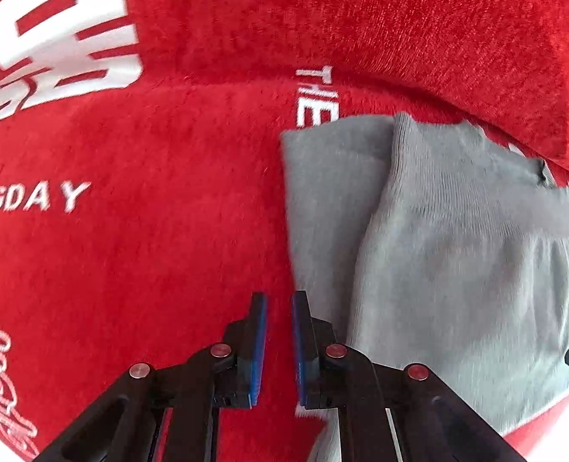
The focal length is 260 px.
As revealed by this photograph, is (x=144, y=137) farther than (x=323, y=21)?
Yes

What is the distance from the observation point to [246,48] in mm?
163

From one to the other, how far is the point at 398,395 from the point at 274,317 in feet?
0.342

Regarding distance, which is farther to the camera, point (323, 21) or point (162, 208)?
point (162, 208)

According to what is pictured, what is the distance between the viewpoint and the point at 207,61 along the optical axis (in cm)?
17.9

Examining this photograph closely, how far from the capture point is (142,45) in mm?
151

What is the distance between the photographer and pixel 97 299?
14.8cm

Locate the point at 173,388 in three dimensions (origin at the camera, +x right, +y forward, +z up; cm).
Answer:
(-3.3, 6.4, -4.7)

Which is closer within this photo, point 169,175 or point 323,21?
point 323,21

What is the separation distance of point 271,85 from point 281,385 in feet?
0.725

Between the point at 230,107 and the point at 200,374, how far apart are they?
18.5 centimetres

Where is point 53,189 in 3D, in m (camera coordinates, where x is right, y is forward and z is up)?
(-0.190, 0.154, 0.034)

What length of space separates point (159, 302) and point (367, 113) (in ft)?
0.700

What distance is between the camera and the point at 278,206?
173 mm

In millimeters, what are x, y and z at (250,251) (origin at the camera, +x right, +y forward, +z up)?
(-21, 167, -13)

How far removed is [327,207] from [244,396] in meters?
0.112

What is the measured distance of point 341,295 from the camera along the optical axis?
0.141 m

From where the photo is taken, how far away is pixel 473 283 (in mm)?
150

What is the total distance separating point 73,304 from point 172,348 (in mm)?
83

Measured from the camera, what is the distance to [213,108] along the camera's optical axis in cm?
18.8

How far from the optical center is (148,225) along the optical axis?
0.548 feet
